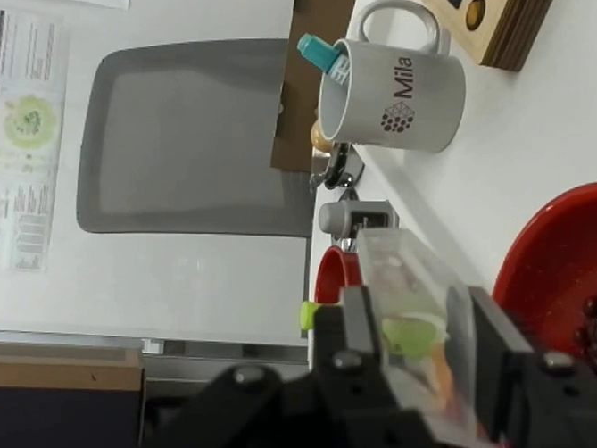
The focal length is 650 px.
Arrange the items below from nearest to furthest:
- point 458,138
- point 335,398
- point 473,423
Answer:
point 335,398, point 473,423, point 458,138

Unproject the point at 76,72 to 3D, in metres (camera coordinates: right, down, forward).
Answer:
(-0.805, -0.546, 2.392)

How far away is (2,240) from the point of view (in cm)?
226.9

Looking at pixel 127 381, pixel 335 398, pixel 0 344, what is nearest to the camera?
pixel 335 398

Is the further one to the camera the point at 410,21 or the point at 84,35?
the point at 84,35

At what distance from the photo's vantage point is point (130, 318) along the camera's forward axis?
94.43 inches

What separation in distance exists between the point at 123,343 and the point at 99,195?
54.52 inches

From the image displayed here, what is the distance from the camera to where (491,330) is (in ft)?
0.48

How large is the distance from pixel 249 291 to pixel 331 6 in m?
1.58

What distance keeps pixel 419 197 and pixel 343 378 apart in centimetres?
46.9

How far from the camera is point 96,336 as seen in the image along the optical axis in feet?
7.68

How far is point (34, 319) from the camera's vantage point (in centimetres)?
228.7

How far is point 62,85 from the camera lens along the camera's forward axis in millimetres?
2375

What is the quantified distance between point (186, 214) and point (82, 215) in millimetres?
172

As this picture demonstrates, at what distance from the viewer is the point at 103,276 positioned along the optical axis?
2366 millimetres

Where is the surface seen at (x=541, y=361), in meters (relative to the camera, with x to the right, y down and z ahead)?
(0.048, 0.028, 0.130)

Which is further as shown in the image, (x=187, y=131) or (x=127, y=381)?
(x=187, y=131)

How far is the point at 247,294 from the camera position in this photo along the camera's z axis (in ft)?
8.36

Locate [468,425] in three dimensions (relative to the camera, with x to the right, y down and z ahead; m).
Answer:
(0.037, 0.045, 0.143)

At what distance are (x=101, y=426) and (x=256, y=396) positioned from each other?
2.921 feet

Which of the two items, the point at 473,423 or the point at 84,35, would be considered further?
the point at 84,35

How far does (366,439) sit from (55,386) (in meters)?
0.90

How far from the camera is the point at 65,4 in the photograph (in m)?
2.41
